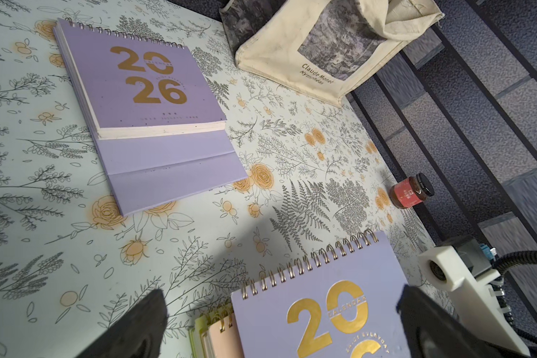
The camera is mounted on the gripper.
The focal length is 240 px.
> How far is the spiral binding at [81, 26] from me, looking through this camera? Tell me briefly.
Roughly 27.1 cm from the viewpoint.
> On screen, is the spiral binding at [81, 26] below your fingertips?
No.
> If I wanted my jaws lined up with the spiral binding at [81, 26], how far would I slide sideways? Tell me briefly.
Maybe 22.6 cm left.
